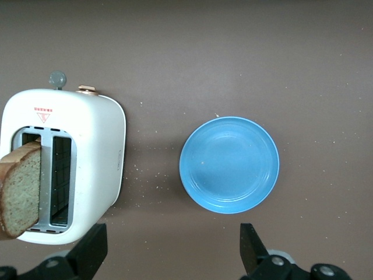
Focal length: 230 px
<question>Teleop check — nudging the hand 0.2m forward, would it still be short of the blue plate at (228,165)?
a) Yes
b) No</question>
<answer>a)</answer>
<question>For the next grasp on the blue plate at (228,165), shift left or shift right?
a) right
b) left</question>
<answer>a)</answer>
